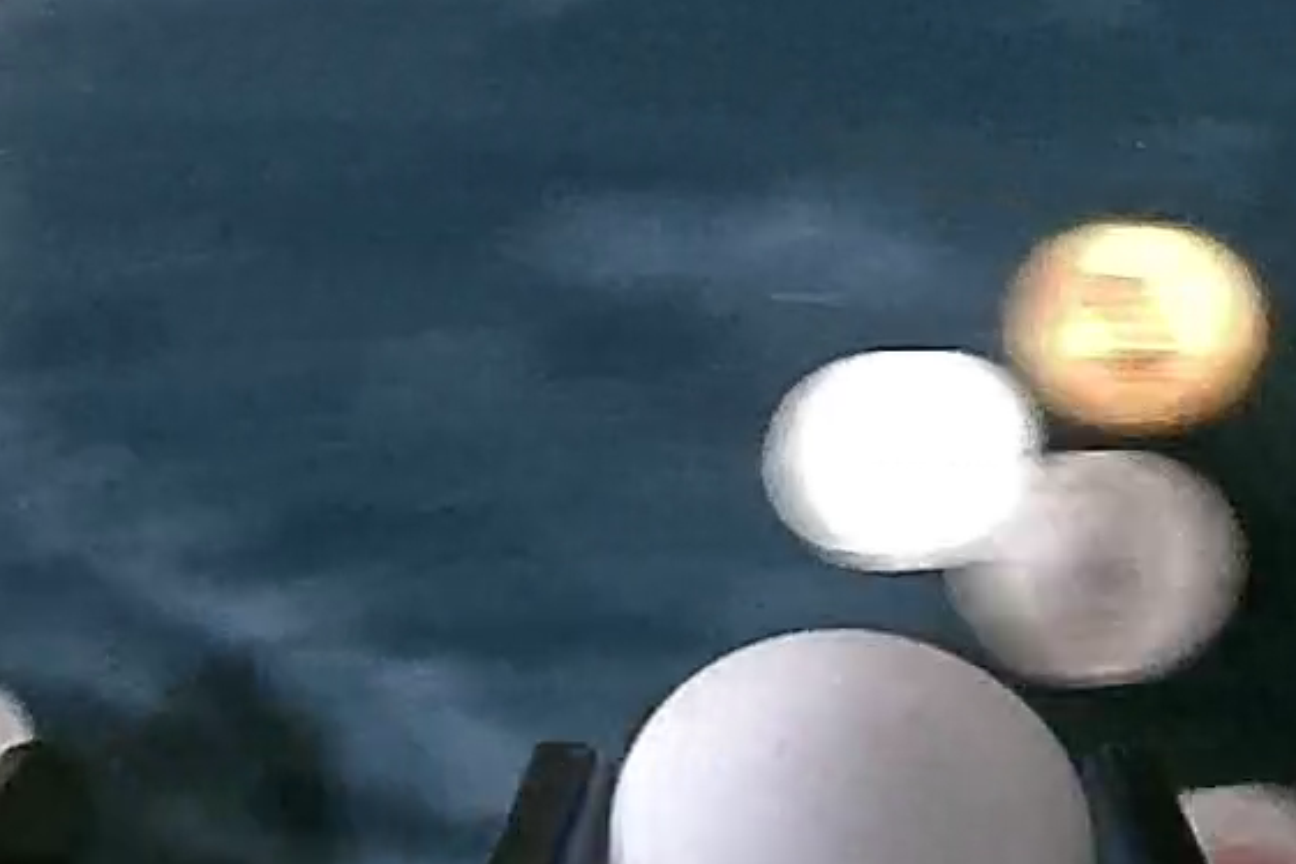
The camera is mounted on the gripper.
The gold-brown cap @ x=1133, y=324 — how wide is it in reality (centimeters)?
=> About 4.0 centimeters.
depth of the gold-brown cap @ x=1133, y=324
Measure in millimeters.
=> Maybe 192 millimeters.
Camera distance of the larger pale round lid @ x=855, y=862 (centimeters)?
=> Close to 10.4 centimeters.
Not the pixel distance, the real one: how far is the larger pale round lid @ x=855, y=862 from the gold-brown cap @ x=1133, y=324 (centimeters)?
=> Just about 10.8 centimeters.
